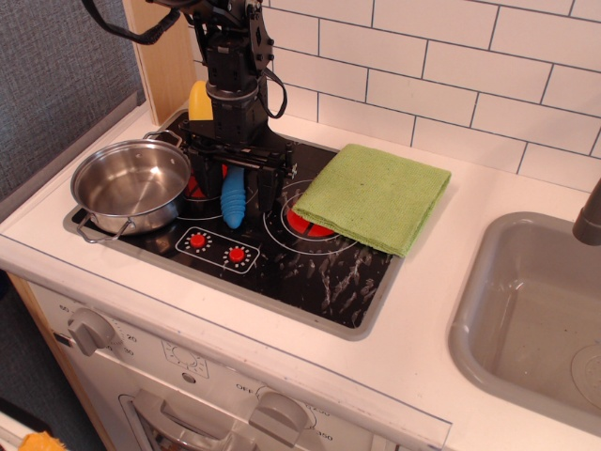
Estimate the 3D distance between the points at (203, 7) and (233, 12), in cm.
2.8
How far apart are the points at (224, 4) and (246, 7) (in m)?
0.026
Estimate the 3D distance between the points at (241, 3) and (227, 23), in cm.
1.6
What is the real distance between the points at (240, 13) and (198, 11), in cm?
3.1
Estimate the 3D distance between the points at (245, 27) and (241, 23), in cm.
0.8
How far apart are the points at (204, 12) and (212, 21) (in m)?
0.025
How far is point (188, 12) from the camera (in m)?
0.364
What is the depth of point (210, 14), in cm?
35.0
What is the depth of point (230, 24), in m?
0.371
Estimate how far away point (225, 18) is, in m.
0.352
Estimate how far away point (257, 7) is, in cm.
38.0
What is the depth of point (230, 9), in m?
0.355
